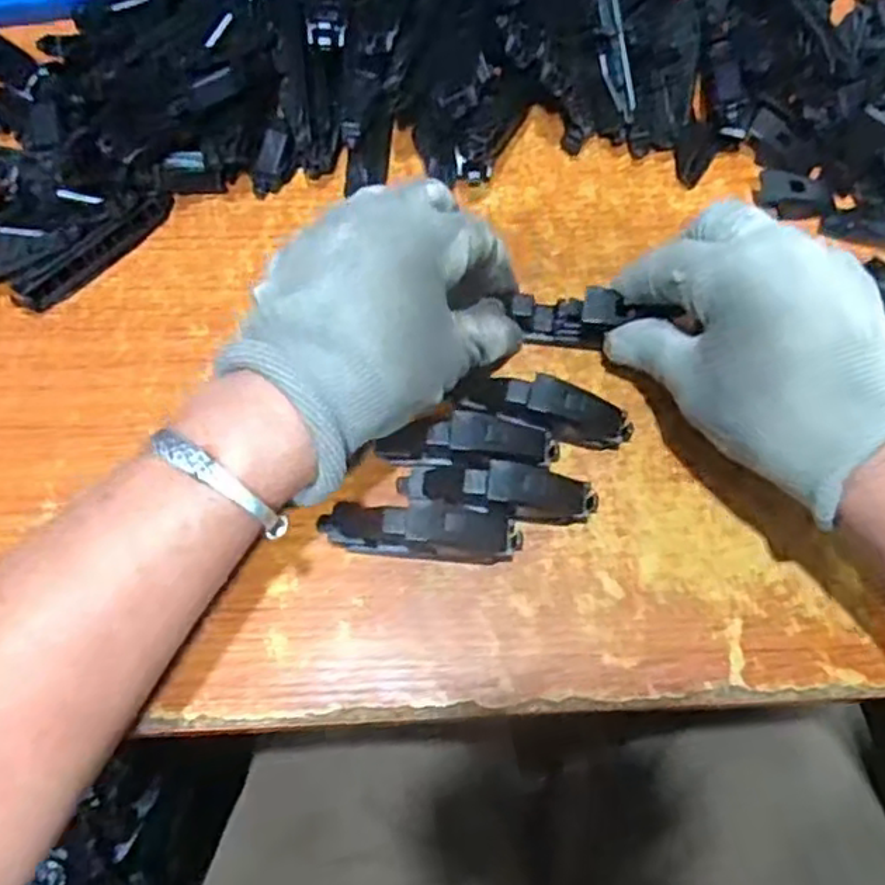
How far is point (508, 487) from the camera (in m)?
0.332
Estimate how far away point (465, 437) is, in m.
0.338
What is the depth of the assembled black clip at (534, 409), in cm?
35.6
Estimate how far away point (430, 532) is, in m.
0.326
